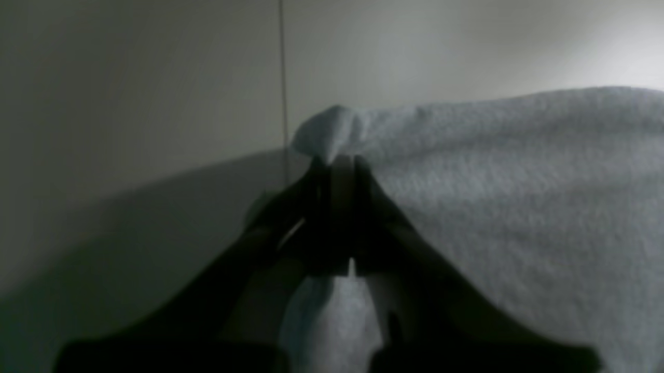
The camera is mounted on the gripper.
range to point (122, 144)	12.0 cm
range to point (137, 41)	12.2 cm
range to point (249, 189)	12.8 cm
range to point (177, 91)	12.4 cm
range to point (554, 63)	15.2 cm
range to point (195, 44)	12.5 cm
